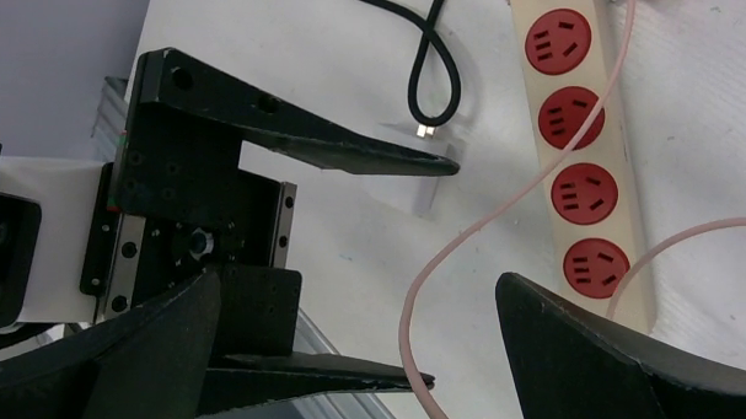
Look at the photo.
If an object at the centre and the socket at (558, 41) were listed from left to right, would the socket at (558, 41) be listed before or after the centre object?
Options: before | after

after

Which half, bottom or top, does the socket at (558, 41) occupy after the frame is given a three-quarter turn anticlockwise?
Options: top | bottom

bottom

